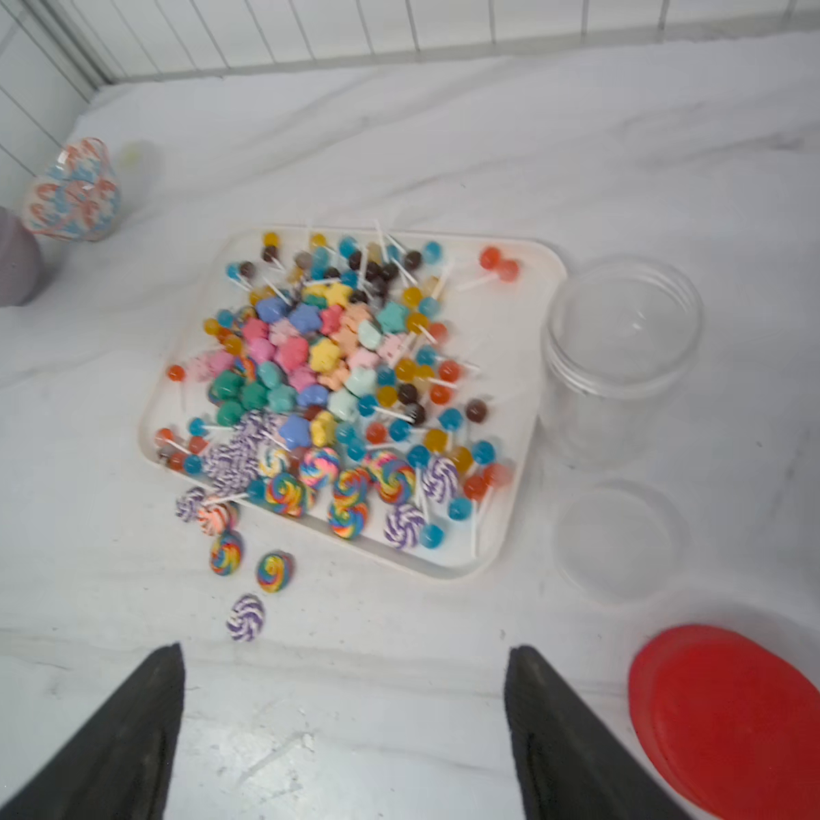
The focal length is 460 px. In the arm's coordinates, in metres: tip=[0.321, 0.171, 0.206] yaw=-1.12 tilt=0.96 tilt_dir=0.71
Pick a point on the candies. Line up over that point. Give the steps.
Candies: at (331, 385)
Spot straight below the gripper: (460, 657)
Gap right in the image ≈ -0.073 m
Gap up in the image ≈ 0.163 m
Image right, in the arm's axes = (cos(yaw), sin(yaw)) = (cos(-1.12), sin(-1.12)) = (0.436, -0.900)
Image up, in the arm's axes = (-sin(yaw), cos(yaw)) = (0.900, 0.436)
Move = gap right × image right + gap up × image up = -0.073 × (0.436, -0.900) + 0.163 × (0.900, 0.436) = (0.115, 0.137) m
New position = tip + move = (0.321, 0.171) + (0.115, 0.137) = (0.436, 0.308) m
Distance to move = √(0.115² + 0.137²) = 0.179 m
Already lined up (within 0.02 m)? 0.179 ≥ 0.02, so no
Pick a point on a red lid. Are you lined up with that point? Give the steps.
Red lid: at (738, 724)
Spot straight below the gripper: (460, 657)
Gap right in the image ≈ 0.113 m
Gap up in the image ≈ -0.020 m
Image right, in the arm's axes = (cos(yaw), sin(yaw)) = (cos(-1.12), sin(-1.12)) = (0.436, -0.900)
Image up, in the arm's axes = (-sin(yaw), cos(yaw)) = (0.900, 0.436)
Move = gap right × image right + gap up × image up = 0.113 × (0.436, -0.900) + (-0.020) × (0.900, 0.436) = (0.031, -0.110) m
New position = tip + move = (0.321, 0.171) + (0.031, -0.110) = (0.352, 0.061) m
Distance to move = √(0.031² + (-0.110)²) = 0.114 m
Lined up (within 0.02 m)? 0.114 ≥ 0.02, so no
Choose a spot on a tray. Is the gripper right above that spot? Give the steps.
Tray: at (522, 283)
Spot straight below the gripper: (460, 657)
Gap right in the image ≈ 0.065 m
Gap up in the image ≈ 0.217 m
Image right, in the arm's axes = (cos(yaw), sin(yaw)) = (cos(-1.12), sin(-1.12)) = (0.436, -0.900)
Image up, in the arm's axes = (-sin(yaw), cos(yaw)) = (0.900, 0.436)
Move = gap right × image right + gap up × image up = 0.065 × (0.436, -0.900) + 0.217 × (0.900, 0.436) = (0.224, 0.036) m
New position = tip + move = (0.321, 0.171) + (0.224, 0.036) = (0.545, 0.207) m
Distance to move = √(0.224² + 0.036²) = 0.227 m
Lined up (within 0.02 m)? 0.227 ≥ 0.02, so no
